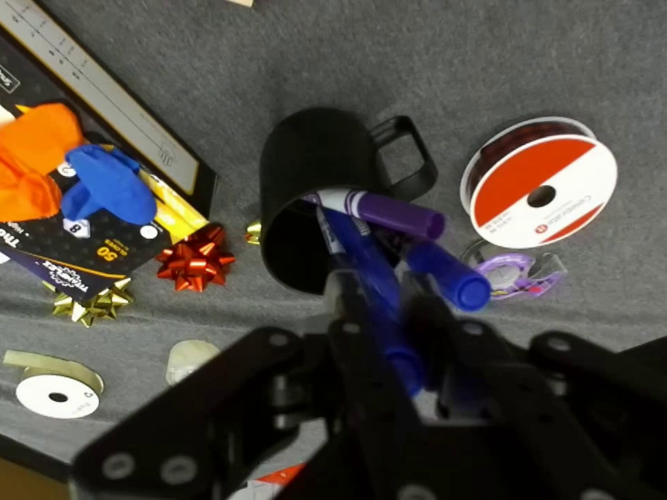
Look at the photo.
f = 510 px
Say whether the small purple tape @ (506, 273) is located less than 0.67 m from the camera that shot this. Yep
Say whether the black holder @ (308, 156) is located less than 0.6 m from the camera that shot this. Yep
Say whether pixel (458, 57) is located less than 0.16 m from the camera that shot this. Nope
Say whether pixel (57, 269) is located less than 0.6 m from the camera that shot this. Yep
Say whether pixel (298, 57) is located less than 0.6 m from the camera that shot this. Yep
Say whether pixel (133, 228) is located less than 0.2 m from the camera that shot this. Nope
